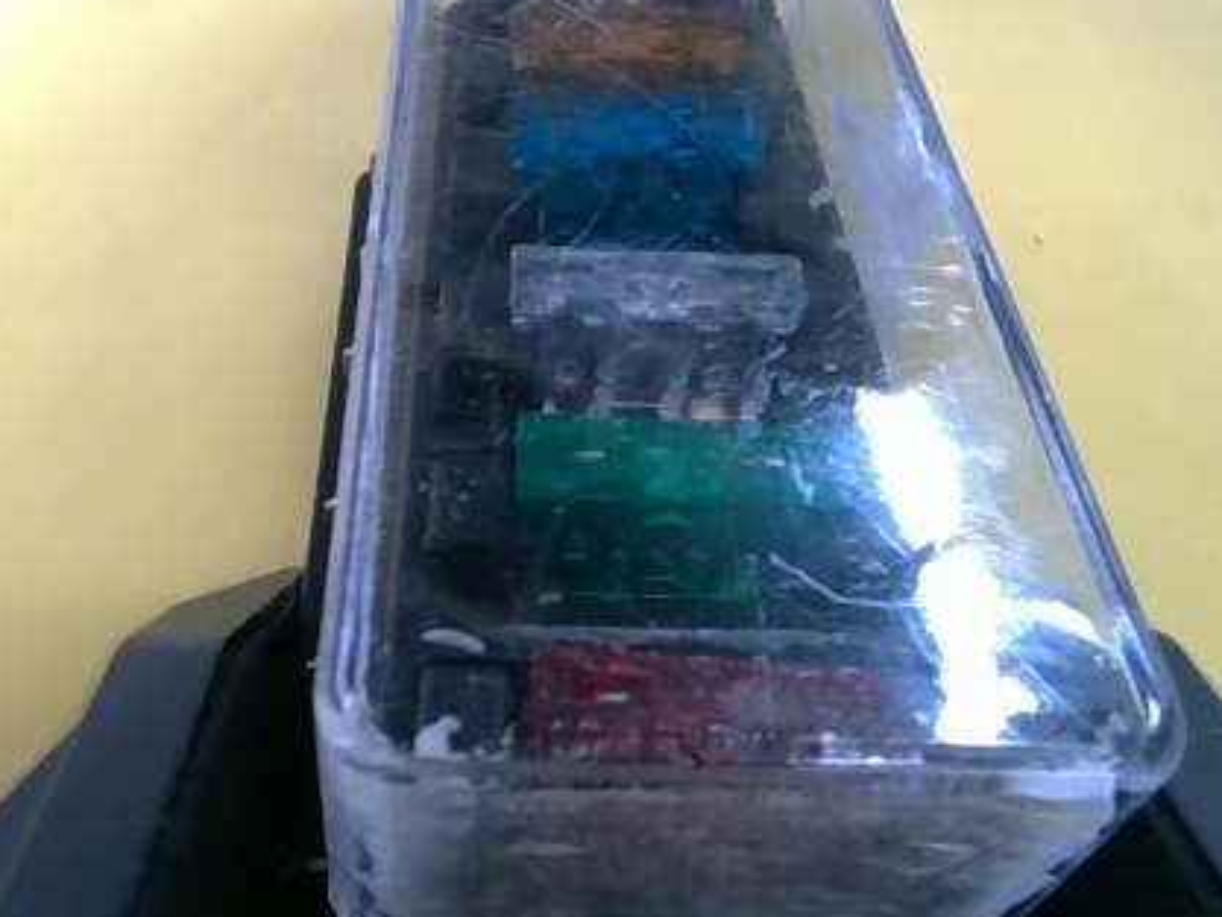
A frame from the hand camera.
- how long the red fuse seen at (605,704) is? Answer in a sentence.
- The longest visible dimension of the red fuse seen at (605,704) is 1.9 centimeters.
- What's the distance from my viewpoint to the blue fuse seen at (643,171)? Answer in a sentence.
- The blue fuse seen at (643,171) sits 9.4 centimeters from the camera.
- What is the distance between the camera and the red fuse seen at (605,704)? Answer in a sentence.
- The distance between the lens and the red fuse seen at (605,704) is 6.2 centimeters.
